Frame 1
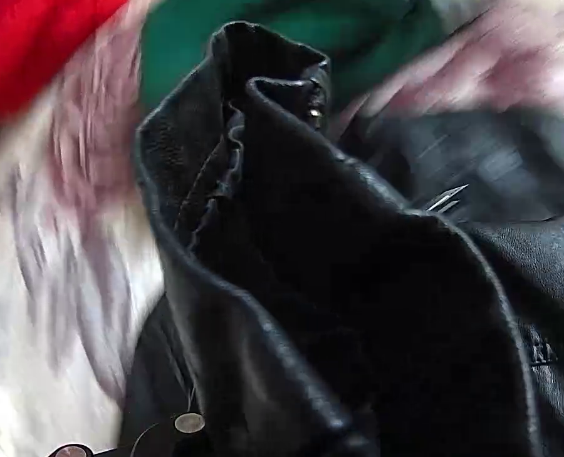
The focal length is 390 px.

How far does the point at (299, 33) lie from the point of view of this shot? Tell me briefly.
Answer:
0.292 m from the camera.
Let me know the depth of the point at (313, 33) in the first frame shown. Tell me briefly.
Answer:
I'd say 0.289 m.
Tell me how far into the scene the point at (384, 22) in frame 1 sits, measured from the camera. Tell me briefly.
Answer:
Estimated at 0.279 m.
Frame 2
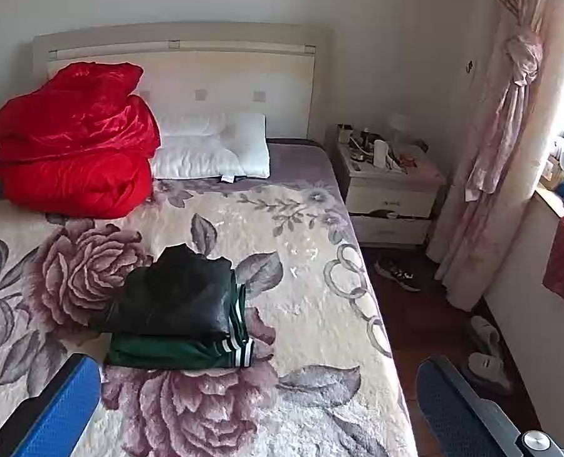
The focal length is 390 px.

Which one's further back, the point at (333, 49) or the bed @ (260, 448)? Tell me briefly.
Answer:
The more distant is the point at (333, 49).
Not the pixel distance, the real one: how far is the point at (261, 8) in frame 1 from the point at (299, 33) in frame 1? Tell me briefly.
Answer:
Best guess: 0.051 m.
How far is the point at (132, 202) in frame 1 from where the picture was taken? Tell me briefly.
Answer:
The point at (132, 202) in frame 1 sits about 0.456 m away.
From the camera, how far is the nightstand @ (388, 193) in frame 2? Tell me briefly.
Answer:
Estimated at 1.955 m.
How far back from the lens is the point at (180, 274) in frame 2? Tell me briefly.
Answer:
I'd estimate 1.019 m.
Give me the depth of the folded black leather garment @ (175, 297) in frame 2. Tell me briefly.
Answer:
I'd say 0.971 m.
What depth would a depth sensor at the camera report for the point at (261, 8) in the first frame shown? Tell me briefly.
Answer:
About 0.309 m.
